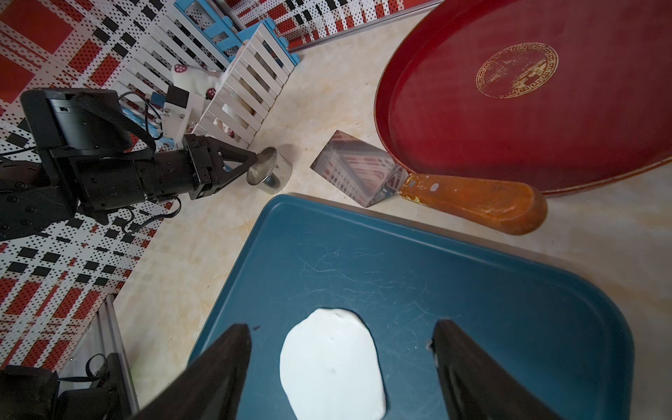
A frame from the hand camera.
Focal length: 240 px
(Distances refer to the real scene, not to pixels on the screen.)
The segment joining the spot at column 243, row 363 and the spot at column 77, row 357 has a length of 767mm.
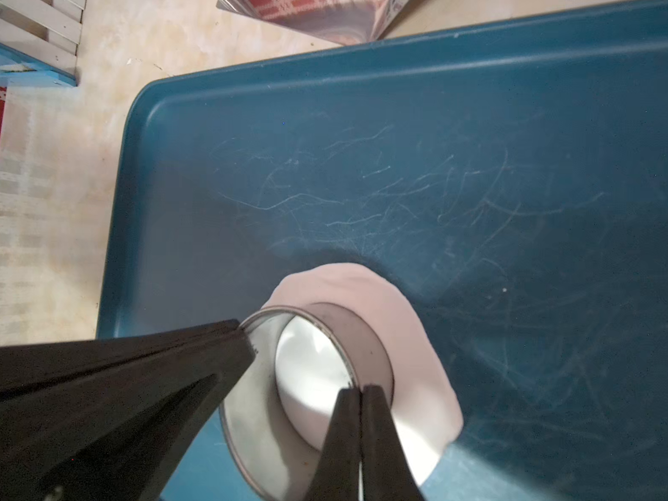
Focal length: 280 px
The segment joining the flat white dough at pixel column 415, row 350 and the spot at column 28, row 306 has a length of 437mm.
